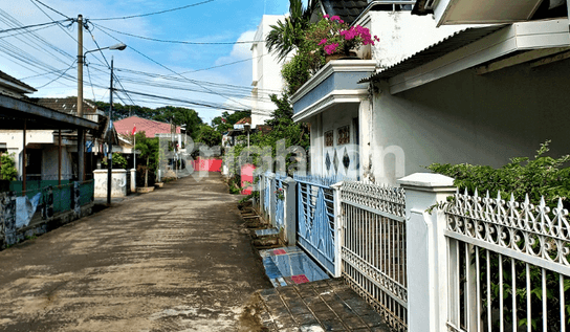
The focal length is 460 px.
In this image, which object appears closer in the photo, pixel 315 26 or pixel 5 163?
pixel 315 26

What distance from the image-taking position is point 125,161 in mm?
29118

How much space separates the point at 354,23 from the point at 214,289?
5959 mm

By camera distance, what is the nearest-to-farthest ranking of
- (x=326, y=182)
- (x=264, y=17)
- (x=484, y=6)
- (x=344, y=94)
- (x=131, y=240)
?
(x=484, y=6), (x=326, y=182), (x=344, y=94), (x=131, y=240), (x=264, y=17)

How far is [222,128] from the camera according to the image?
5903 cm

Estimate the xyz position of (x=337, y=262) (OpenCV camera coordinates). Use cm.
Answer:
(65, 119, 574)

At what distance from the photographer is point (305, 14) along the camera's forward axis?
40.7 feet

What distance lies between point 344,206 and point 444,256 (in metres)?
2.65

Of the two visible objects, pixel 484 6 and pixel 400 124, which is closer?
pixel 484 6

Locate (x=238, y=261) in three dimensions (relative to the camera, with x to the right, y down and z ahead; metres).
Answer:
(-0.82, 1.68, 8.16)

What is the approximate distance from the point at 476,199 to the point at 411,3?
6.48m

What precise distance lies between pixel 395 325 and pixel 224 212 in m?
12.2

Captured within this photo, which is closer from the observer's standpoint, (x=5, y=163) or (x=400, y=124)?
(x=400, y=124)

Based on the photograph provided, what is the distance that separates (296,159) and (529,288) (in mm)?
12221

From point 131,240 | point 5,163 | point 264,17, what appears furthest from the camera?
point 264,17

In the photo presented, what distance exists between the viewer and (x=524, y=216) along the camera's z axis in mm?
2256

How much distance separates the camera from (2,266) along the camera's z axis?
7938mm

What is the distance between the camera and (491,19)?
4.99 m

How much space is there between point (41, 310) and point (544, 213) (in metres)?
5.50

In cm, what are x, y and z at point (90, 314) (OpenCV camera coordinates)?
(-221, 169, 526)

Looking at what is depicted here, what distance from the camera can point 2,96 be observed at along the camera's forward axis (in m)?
9.76

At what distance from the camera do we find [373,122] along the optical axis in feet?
26.2

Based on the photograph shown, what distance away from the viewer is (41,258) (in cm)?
865
